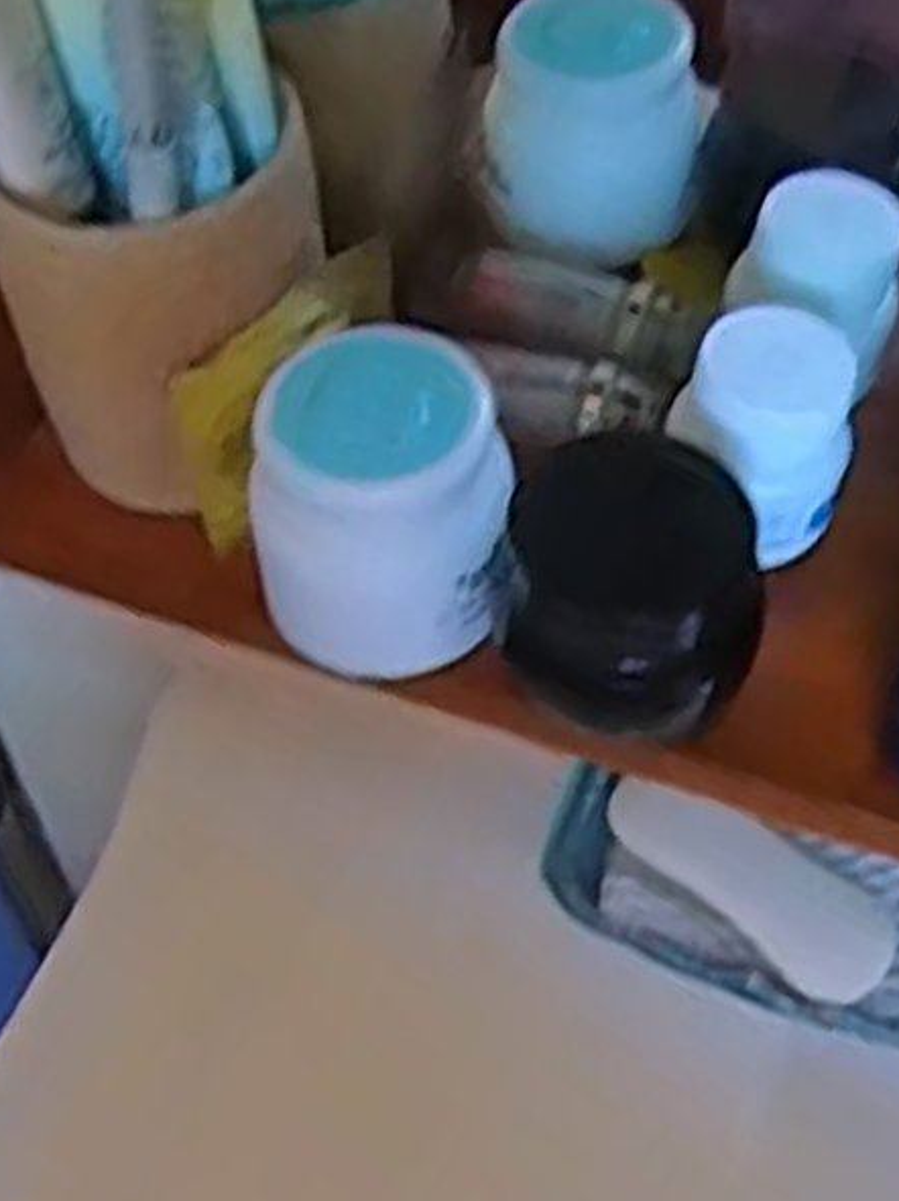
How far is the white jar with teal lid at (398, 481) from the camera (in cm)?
35.1
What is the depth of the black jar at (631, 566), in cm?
33.5
